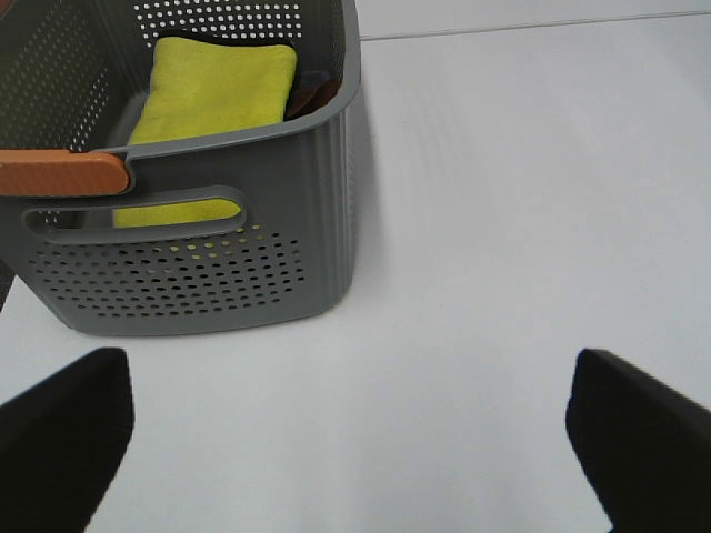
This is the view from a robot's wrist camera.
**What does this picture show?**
It shows a grey perforated basket holding a yellow cloth on a white surface, with two black gripper fingertips at the lower edges.

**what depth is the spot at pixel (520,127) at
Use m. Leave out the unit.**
0.550

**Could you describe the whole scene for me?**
A grey plastic basket with small holes in its sides sits on a plain white surface, with a yellow cloth and something dark brown inside it. An orange piece is attached at the basket's rim on the left. Two black gripper fingers poke in from the lower left and lower right corners.

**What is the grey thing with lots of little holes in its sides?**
A plastic basket

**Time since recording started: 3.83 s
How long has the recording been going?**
3.83 seconds

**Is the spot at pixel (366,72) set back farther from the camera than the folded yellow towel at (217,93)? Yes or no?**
yes

